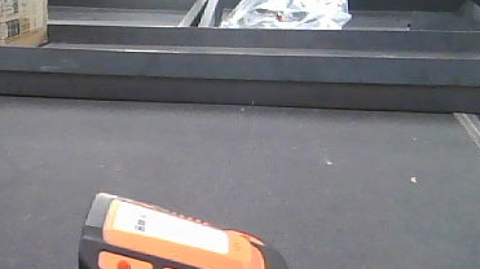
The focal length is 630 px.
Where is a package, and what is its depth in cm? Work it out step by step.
Position in the image: (274, 5)
Edge pixels: (239, 4), (347, 6)
Size in pixels = √((347 − 239)² + (6 − 4)²) = 108 px
Physical size ≈ 27.6 cm
Distance from the camera = focal length × physical size ÷ size in pixels = 630 × 27.6 ÷ 108 = 161.0 cm
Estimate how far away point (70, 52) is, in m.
0.936
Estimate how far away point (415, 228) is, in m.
0.631
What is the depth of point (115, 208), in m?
0.303
